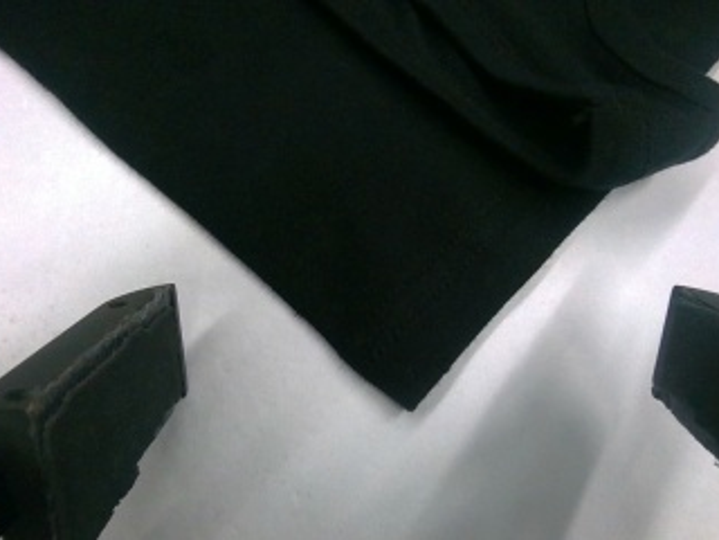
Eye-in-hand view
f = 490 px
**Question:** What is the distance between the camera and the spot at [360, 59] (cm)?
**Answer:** Approximately 13.8 cm.

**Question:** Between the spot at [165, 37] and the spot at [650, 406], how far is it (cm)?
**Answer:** Approximately 15.3 cm.

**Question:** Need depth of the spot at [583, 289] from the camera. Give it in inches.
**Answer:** Approximately 4.6 in.

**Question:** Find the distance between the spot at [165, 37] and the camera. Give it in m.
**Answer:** Approximately 0.133 m.

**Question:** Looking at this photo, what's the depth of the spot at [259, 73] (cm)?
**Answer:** Approximately 13.2 cm.

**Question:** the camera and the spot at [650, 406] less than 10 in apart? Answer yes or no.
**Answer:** Yes.

